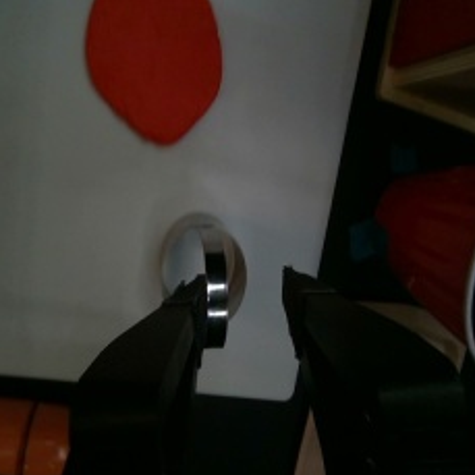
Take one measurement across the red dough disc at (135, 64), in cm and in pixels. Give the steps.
Real span: about 9.0 cm
Endpoints: (88, 64), (220, 64)
Apparent span = 220 - 88 = 132 px
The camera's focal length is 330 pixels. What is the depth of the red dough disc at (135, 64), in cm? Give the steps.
Depth = focal length * real span / apparent span = 330 * 9.0 / 132 = 22.5 cm
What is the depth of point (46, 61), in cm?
21.0
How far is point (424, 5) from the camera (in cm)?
22.6
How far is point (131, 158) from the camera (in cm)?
23.0
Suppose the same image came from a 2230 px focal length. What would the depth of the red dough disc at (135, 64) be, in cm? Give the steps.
Depth = focal length * real span / apparent span = 2230 * 9.0 / 132 = 152.0 cm
